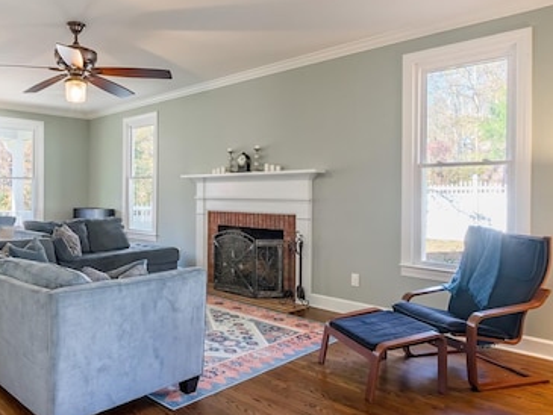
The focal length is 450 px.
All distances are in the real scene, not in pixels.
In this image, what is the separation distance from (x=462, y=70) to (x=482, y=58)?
178mm

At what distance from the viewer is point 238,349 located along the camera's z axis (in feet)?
11.7

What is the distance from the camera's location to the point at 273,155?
17.9 feet

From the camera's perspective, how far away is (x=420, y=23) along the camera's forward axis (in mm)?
4240

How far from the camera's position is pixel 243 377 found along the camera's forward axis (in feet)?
9.96

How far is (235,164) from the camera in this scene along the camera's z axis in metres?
5.70

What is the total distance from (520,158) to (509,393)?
1.79 metres

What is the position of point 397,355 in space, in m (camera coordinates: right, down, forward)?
(0.94, 1.19, 3.81)

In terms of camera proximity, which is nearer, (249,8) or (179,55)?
(249,8)

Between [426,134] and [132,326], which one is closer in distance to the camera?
[132,326]

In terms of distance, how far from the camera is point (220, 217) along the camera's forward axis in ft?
19.1

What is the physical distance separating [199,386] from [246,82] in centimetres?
392

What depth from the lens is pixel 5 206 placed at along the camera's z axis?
22.6 feet

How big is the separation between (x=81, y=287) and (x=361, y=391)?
6.19 feet

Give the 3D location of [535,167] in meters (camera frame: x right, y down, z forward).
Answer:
(1.94, -0.30, 3.87)

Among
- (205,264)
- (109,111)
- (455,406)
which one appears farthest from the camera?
(109,111)

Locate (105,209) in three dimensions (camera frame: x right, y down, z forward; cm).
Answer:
(-295, 4, 737)

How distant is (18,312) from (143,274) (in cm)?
70

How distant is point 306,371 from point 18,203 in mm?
6107

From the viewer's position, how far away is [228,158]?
588 centimetres

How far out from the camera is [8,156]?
693 centimetres

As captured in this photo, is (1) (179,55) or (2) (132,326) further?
(1) (179,55)

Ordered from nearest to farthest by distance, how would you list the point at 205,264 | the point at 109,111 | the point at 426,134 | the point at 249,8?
the point at 249,8
the point at 426,134
the point at 205,264
the point at 109,111
